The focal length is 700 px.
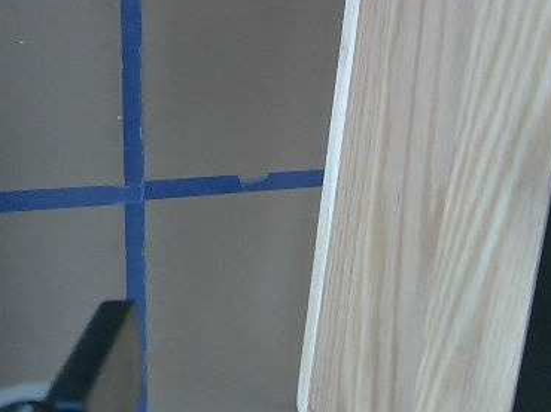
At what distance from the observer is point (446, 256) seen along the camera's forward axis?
0.898 feet

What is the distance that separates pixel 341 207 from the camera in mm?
360

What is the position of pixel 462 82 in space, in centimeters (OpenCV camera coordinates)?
(7.2, -4.7, 26.3)

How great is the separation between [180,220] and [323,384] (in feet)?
0.381

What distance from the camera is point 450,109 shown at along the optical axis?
0.271m

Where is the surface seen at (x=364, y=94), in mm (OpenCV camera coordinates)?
(43, -55, 337)

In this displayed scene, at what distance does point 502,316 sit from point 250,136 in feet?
0.538

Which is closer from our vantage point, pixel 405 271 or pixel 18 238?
pixel 405 271

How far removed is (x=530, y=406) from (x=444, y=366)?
142mm

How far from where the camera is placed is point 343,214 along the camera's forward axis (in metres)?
0.358

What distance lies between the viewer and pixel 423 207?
28.9 centimetres

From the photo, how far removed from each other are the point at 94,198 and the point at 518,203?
0.199 m

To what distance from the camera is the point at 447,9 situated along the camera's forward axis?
27.1 cm

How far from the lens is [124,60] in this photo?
12.82 inches

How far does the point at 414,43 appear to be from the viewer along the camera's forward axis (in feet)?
0.967

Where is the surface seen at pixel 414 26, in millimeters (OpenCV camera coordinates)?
(60, -78, 295)

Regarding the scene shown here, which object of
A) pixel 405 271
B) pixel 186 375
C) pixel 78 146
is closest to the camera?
pixel 405 271

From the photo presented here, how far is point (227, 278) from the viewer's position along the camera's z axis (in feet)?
1.234

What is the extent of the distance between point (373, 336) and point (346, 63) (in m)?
0.137

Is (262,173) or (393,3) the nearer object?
(393,3)

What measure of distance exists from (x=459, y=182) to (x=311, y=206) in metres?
0.127

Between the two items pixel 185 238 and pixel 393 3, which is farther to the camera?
pixel 185 238

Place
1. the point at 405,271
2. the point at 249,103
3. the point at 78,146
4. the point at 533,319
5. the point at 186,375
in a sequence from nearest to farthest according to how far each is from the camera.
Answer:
1. the point at 533,319
2. the point at 405,271
3. the point at 78,146
4. the point at 249,103
5. the point at 186,375
